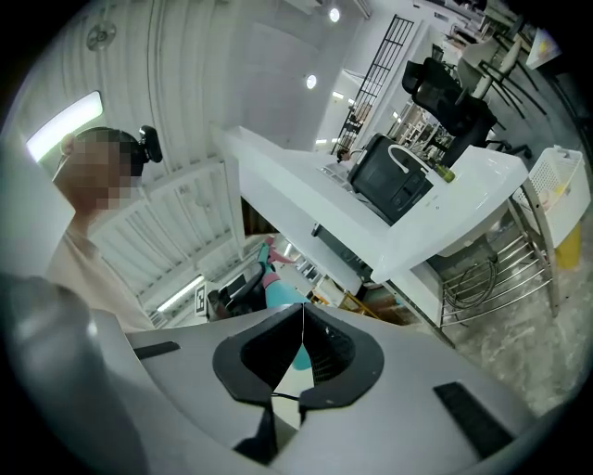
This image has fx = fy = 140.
Q1. does point x=238, y=117 sit closer to the lens than point x=210, y=190 does
True or false?
A1. true

Q2. Point x=268, y=232 to point x=332, y=270, how far?
A2. 2.20 m

Q3. Of the two, point x=260, y=258 and point x=189, y=175, which one is farther back?
A3. point x=189, y=175

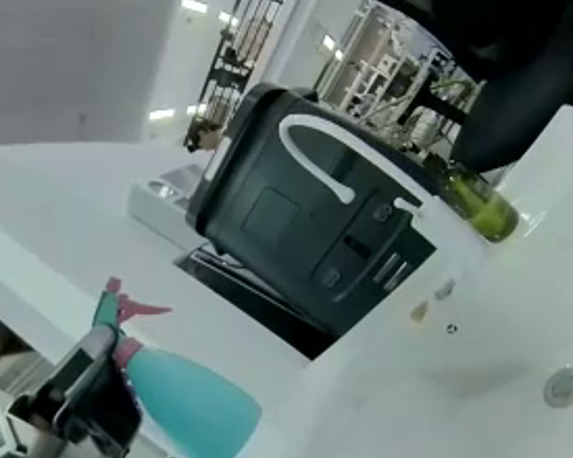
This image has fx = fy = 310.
Q4. Point x=153, y=186 to point x=442, y=294, how far?
A4. 2.20 m

Q5. Of the two, point x=219, y=202 and point x=153, y=186, which one is farther back?
A5. point x=153, y=186

